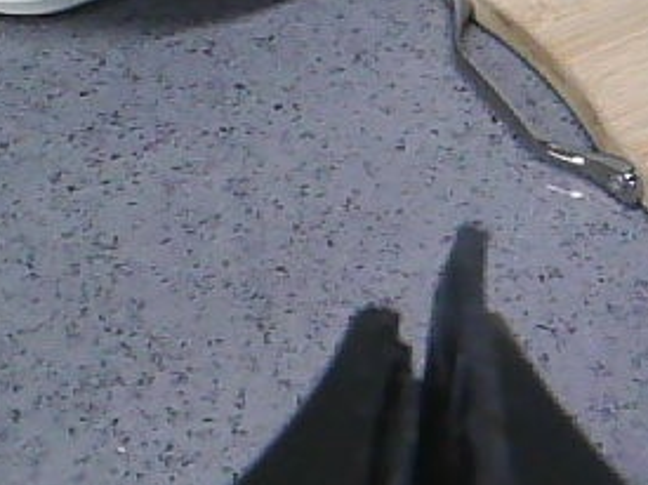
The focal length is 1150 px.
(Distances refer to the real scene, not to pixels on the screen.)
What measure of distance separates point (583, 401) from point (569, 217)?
0.206 feet

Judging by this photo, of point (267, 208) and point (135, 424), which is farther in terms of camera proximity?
point (267, 208)

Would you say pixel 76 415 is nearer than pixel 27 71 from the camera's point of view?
Yes

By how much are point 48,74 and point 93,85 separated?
19mm

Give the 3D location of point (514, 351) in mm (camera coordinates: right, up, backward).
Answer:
(18, -10, -108)

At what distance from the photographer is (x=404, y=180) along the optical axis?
0.366m

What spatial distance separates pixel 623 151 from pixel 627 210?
0.061 ft

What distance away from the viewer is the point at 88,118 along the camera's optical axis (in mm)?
400

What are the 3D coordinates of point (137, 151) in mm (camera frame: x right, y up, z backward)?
(-61, 30, -388)

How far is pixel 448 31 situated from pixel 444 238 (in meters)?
0.095

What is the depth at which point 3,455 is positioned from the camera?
323mm

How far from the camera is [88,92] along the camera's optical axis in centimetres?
40.8

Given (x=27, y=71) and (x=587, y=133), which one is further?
(x=27, y=71)

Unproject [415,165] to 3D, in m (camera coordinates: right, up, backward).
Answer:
(0.029, 0.024, -0.370)

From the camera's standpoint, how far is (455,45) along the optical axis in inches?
15.46

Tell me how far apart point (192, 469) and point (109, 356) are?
0.148 feet

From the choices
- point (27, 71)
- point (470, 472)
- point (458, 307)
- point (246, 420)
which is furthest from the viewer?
point (27, 71)

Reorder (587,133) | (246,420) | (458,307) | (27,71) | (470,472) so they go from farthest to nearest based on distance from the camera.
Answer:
1. (27,71)
2. (587,133)
3. (246,420)
4. (458,307)
5. (470,472)

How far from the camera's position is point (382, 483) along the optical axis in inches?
3.67

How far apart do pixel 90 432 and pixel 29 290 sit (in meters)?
0.055

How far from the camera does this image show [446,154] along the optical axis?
37.1 centimetres

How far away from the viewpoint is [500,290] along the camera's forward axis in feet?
1.098

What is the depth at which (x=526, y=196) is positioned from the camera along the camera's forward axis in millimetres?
356
